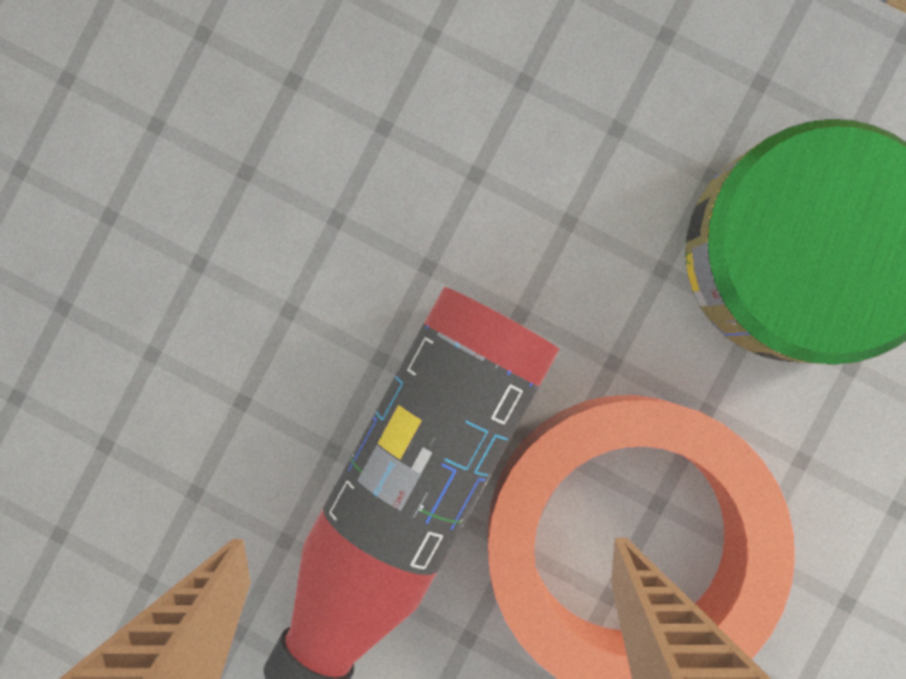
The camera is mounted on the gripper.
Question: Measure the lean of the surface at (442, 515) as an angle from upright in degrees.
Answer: Around 53 deg.

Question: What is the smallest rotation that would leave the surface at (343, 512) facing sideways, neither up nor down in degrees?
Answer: Around 48 deg.

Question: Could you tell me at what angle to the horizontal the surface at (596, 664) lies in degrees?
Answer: Around 0 deg.

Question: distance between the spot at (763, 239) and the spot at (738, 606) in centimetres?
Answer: Around 13 cm.

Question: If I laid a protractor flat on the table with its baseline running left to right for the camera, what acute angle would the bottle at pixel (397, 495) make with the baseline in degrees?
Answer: Around 61 deg.

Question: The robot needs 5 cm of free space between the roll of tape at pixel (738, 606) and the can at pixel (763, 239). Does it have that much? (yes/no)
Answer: No.

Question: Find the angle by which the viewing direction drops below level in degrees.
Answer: Around 88 deg.

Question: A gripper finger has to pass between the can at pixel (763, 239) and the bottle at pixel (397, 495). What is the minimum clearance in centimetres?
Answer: Around 6 cm.

